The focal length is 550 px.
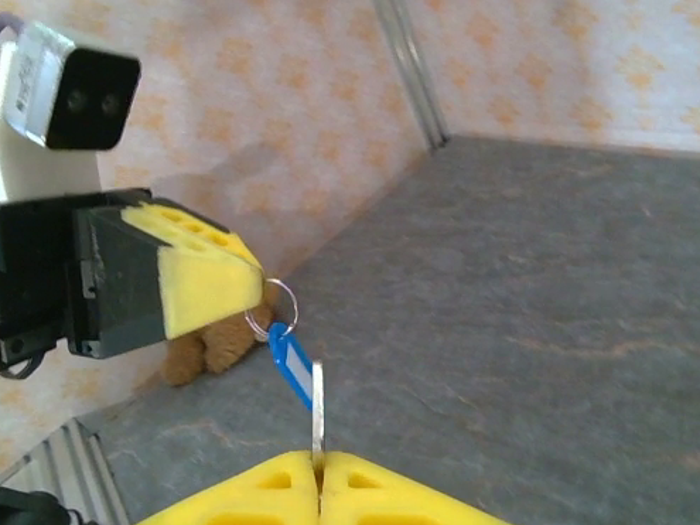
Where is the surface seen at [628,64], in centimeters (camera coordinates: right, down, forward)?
(31.9, -22.7, 64.9)

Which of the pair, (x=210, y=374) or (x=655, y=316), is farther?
(x=210, y=374)

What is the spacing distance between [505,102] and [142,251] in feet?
2.409

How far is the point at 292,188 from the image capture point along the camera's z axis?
85.3 cm

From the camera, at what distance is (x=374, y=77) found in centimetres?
88.7

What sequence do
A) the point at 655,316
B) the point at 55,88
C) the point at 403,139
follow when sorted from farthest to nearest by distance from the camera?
the point at 403,139, the point at 655,316, the point at 55,88

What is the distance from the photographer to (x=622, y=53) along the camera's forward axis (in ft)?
2.122

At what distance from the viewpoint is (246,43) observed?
0.756 meters

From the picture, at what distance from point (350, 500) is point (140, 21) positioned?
730 mm

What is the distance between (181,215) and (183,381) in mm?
504

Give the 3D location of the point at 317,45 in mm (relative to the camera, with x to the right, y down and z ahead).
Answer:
(-49, -319, 818)

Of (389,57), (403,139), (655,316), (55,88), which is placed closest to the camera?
(55,88)

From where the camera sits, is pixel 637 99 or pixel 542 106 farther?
pixel 542 106

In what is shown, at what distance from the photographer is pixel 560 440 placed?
43.8 cm

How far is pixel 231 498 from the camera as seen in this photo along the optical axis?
73 mm

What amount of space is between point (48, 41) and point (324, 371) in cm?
47.1

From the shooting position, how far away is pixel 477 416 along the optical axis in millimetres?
486

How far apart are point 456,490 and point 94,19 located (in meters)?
0.641

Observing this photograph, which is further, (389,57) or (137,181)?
(389,57)

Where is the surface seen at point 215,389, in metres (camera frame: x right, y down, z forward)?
(-0.165, 0.155, 0.665)

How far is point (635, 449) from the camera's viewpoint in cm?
41.0

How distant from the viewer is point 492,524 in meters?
0.069

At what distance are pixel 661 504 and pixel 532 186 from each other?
0.436 meters
